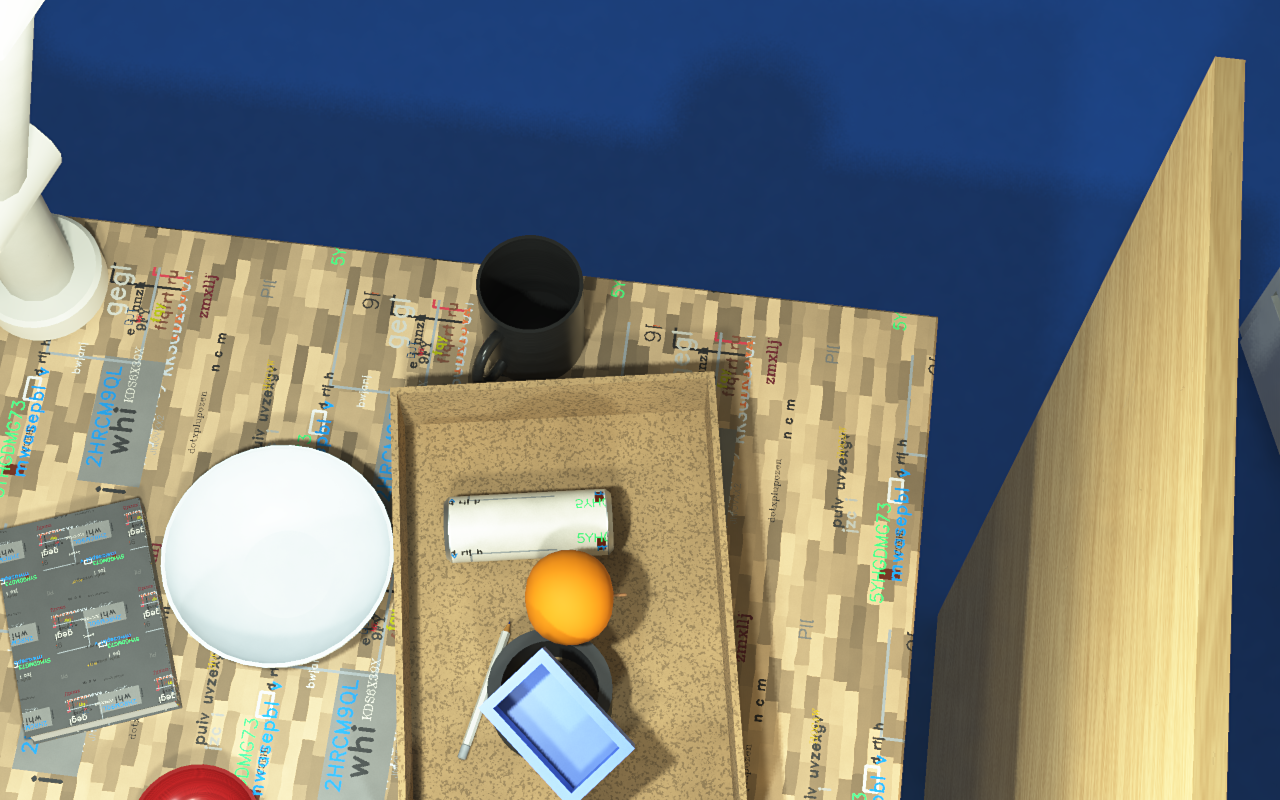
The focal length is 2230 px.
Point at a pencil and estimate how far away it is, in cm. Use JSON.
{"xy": [481, 698], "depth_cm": 175.9}
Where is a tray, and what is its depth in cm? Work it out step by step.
Location: (557, 726)
Opposite edges: (511, 677), (603, 777)
Size in pixels = √((603 − 511)² + (777 − 677)²) = 136 px
True size ≈ 10.1 cm
Distance = focal length × true size ÷ size in pixels = 2230 × 10.1 ÷ 136 = 165.6 cm
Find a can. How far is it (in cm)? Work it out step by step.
Location: (527, 525)
Opposite edges: (444, 530), (612, 521)
Size in pixels = √((612 − 444)² + (530 − 521)²) = 168 px
True size ≈ 13.3 cm
Distance = focal length × true size ÷ size in pixels = 2230 × 13.3 ÷ 168 = 176.5 cm
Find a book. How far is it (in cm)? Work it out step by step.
Location: (86, 621)
Opposite edges: (65, 515), (104, 726)
Size in pixels = √((104 − 65)² + (726 − 515)²) = 215 px
True size ≈ 17.6 cm
Distance = focal length × true size ÷ size in pixels = 2230 × 17.6 ÷ 215 = 182.5 cm
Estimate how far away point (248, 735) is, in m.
1.756
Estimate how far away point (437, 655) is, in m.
1.778
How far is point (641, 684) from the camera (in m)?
1.771
